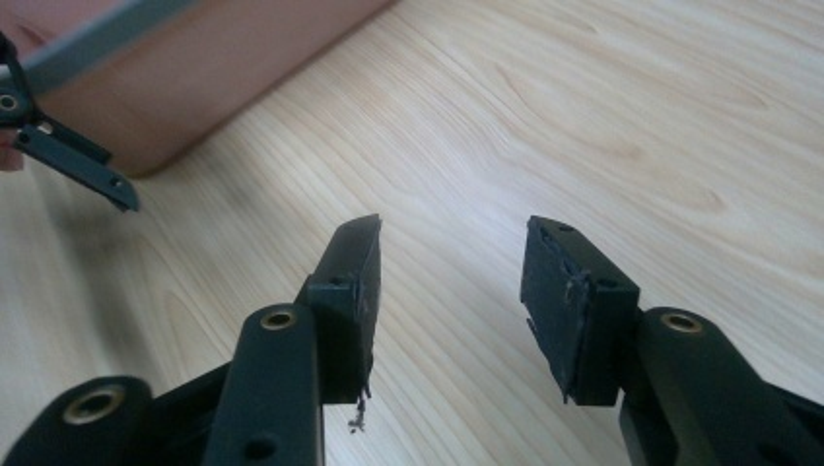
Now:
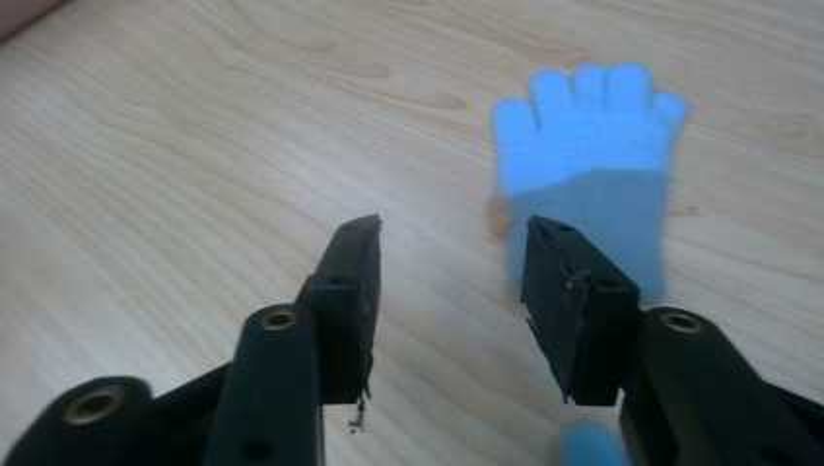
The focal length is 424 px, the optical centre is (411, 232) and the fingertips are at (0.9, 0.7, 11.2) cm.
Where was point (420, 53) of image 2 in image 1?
[764, 182]
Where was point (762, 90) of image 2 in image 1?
out of view
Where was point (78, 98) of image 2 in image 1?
[341, 171]
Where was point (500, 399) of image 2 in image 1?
out of view
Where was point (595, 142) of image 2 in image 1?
out of view
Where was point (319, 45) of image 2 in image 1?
[619, 148]
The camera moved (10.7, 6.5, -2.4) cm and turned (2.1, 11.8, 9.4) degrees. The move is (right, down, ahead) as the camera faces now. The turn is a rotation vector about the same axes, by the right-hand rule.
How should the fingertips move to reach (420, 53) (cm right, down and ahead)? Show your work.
Match in image 1: (764, 182)
Lens distortion: small
Corrected for the turn = (764, 182) rotated by (-2.1, -11.8, -9.4) degrees = (626, 160)
Disparity in x = 626 - 420 = 206 px
Pixels from centre = 626 - 411 = 215 px
Depth = (focal length · move right - pixels from centre · move ahead) / disparity = (424 · 10.7 - 215 · (-2.4)) / 206 = (4536.8 - (-516)) / 206 = 5052.8 / 206 = 24.5 cm
Right of the camera = (x - centre x) · depth / focal length = (420 - 411) · 24.5 / 424 = 0.5 cm
Down from the camera = (y - centre y) · depth / focal length = (53 - 232) · 24.5 / 424 = -10.3 cm
Offset = (right, down, depth) - fingertips = (0.5, -10.3, 24.5) - (0.9, 0.7, 11.2) = (-0.4, -11.0, 13.3) cm
Is that point where the fingertips would close? no
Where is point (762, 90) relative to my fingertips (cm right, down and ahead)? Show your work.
Match in image 1: out of view, so can't triangulate
Depth by eye ≈ 20.8 cm
Right of the camera ≈ 17.4 cm
Down from the camera ≈ -7.1 cm
Offset = (right, down, depth) - fingertips = (17.4, -7.1, 20.8) - (0.9, 0.7, 11.2) = (16.5, -7.8, 9.6) cm
Is that point where the fingertips would close? no
